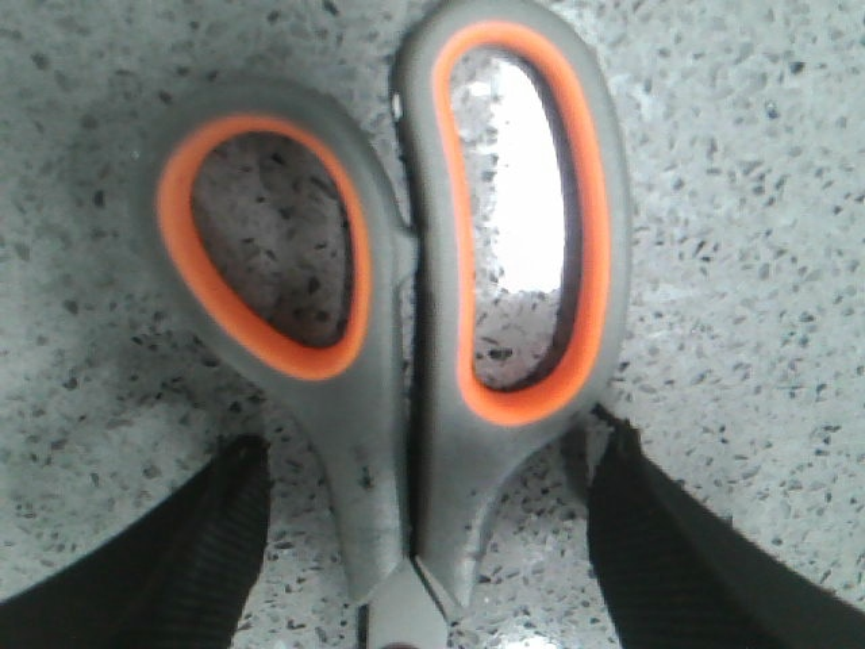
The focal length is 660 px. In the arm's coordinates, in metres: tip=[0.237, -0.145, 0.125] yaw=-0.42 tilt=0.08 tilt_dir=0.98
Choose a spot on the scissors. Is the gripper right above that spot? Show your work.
Scissors: pixel (412, 510)
Going straight down, the gripper lands at: (431, 487)
Error right in the image ≈ -0.004 m
Error up in the image ≈ -0.006 m
Image right, in the arm's axes = (cos(yaw), sin(yaw)) = (cos(-0.42), sin(-0.42)) = (0.913, -0.408)
Image up, in the arm's axes = (-sin(yaw), cos(yaw)) = (0.408, 0.913)
Move = error right * image right + error up * image up = -0.004 * (0.913, -0.408) + (-0.006) * (0.408, 0.913) = (-0.006, -0.004) m
Target = tip + move = (0.237, -0.145) + (-0.006, -0.004) = (0.231, -0.149) m
Distance to move = sqrt((-0.006)^2 + (-0.004)^2) = 0.007 m
Lined up (within 0.02 m)? 0.007 < 0.02, so yes
